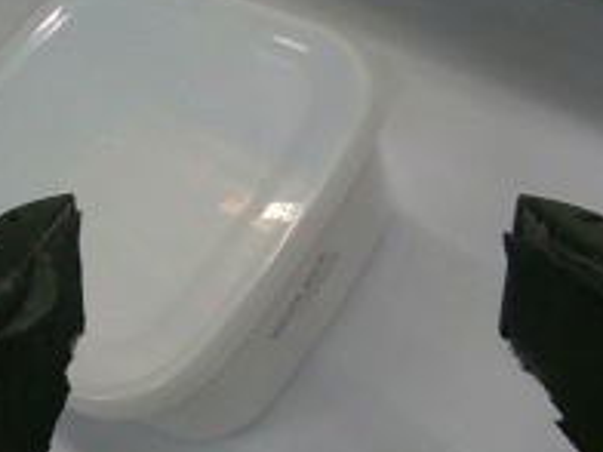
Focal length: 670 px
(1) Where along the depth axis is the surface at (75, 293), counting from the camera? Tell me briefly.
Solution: 9.2 cm, roughly.
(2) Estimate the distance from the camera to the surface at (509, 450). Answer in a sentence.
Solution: The surface at (509, 450) sits about 18.3 cm away.
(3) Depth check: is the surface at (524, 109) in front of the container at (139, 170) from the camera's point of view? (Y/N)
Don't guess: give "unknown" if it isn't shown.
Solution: N
